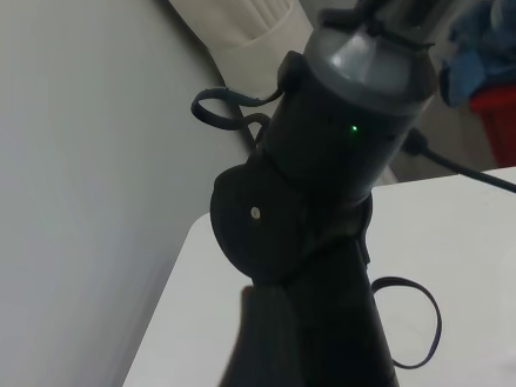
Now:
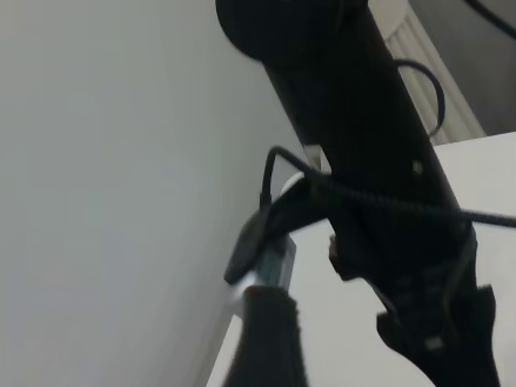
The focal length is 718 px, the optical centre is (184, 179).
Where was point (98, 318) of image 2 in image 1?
out of view
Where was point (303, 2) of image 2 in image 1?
moved
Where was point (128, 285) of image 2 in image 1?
[26, 339]
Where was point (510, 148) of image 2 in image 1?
[419, 200]
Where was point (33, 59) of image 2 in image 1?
out of view
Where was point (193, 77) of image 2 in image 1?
[104, 116]
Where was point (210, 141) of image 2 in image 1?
[122, 184]
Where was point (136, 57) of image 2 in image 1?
[42, 95]
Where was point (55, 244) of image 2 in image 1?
out of view
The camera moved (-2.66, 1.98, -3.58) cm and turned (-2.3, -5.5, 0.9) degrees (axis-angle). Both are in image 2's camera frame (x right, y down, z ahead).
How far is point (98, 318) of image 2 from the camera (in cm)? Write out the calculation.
In image 1: out of view, so can't triangulate
Estimated depth ≈ 76.0 cm
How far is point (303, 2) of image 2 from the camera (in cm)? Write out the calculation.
In image 1: it moved, so can't triangulate
Estimated depth ≈ 28.4 cm
